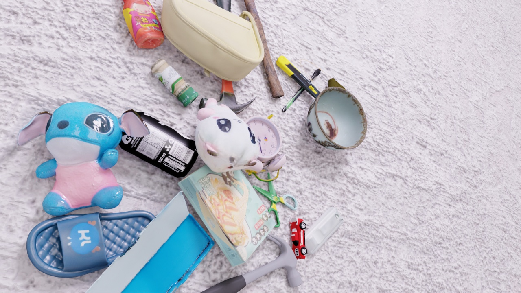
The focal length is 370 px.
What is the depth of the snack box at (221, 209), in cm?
75.3
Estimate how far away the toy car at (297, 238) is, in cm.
83.6
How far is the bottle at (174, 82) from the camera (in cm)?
79.3
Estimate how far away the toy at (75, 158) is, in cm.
63.5
